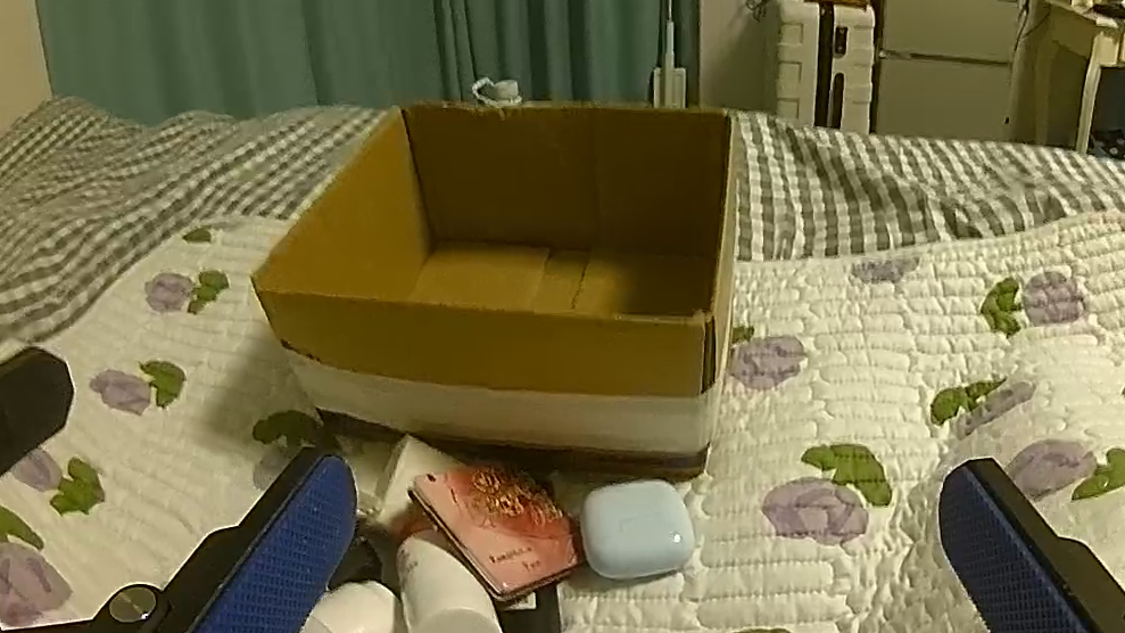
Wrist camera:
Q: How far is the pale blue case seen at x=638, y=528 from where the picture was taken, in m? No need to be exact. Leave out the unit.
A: 0.29
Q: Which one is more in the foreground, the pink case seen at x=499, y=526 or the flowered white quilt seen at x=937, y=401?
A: pink case
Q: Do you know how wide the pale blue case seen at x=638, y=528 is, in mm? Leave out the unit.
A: 48
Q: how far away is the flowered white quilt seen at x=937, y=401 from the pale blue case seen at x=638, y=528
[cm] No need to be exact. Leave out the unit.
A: 19
